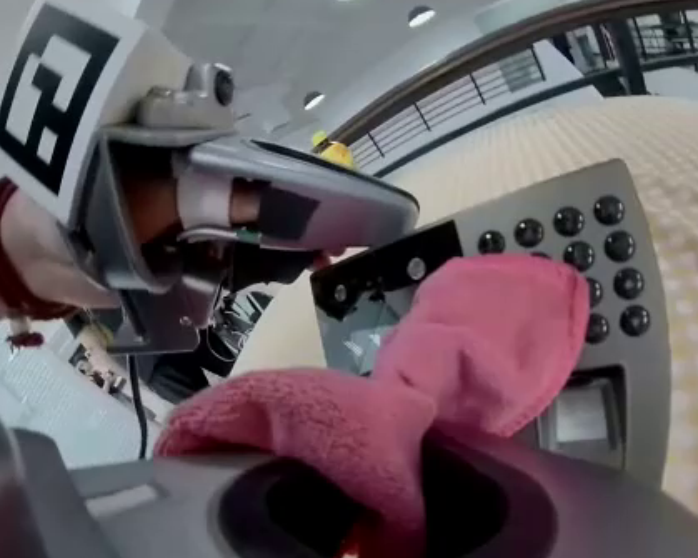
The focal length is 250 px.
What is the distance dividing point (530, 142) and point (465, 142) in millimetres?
245

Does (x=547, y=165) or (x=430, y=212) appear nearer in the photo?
(x=547, y=165)

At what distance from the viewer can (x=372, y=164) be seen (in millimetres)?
7344

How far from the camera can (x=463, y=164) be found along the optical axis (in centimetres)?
45.3

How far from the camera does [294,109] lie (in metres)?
5.278

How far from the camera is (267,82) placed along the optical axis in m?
4.508

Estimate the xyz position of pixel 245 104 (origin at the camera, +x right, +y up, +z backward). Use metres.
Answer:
(-2.071, 3.316, -4.276)

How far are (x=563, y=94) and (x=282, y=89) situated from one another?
5.858 metres

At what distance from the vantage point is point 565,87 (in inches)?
19.47

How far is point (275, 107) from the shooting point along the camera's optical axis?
4663 mm

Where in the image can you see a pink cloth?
[485,330]

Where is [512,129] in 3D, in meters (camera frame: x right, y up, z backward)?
(0.349, 0.345, -0.443)

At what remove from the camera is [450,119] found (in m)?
5.794

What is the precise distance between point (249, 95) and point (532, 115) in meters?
5.548

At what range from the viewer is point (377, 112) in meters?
0.824

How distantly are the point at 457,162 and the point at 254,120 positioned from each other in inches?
205.91

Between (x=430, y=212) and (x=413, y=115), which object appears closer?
(x=430, y=212)
